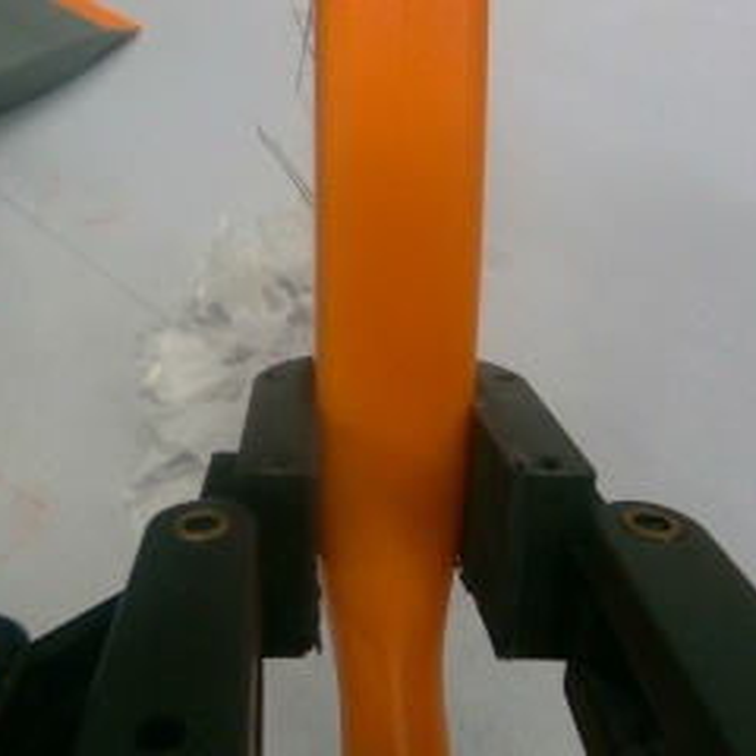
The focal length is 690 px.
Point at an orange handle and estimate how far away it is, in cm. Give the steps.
Position in the image: (401, 48)
Opposite edges: (319, 378), (474, 378)
Span in pixels = 474 - 319 = 155 px
Real span ~ 2.0 cm
Depth = focal length * real span / span in pixels = 690 * 2.0 / 155 = 8.9 cm
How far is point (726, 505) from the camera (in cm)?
21.1
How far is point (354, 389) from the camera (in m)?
0.089
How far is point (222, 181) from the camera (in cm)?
32.0
